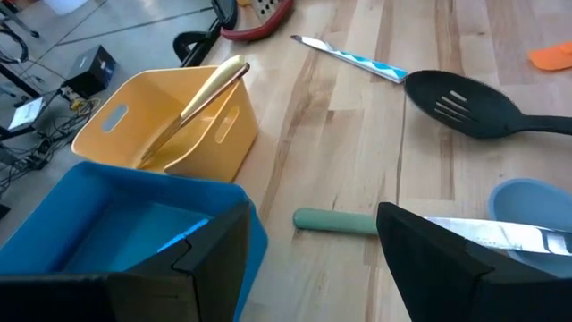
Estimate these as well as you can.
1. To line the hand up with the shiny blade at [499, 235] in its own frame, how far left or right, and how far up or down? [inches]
Move the gripper 5.2 in right and 2.2 in down.
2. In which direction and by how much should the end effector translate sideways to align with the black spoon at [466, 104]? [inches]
For the black spoon at [466, 104]: 6.2 in right.
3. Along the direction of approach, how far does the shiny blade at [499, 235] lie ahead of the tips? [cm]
Around 6.8 cm forward.
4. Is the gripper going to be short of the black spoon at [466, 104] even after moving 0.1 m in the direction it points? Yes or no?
Yes
